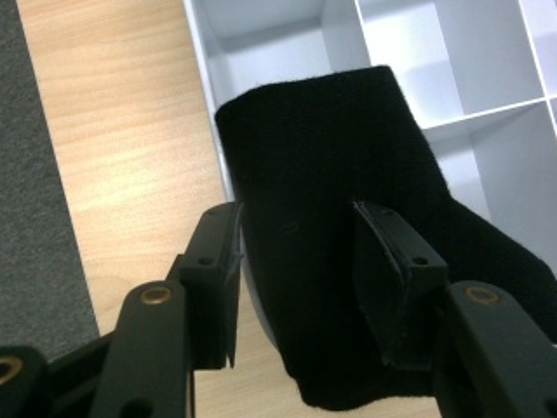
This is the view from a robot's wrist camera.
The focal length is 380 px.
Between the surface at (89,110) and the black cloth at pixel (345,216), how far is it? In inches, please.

About 6 in

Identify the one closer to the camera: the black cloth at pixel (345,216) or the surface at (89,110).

The black cloth at pixel (345,216)

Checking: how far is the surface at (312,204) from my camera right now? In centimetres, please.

About 10 cm

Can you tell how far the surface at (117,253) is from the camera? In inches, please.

About 8 in

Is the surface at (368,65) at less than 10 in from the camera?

Yes

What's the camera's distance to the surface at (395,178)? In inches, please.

About 4 in

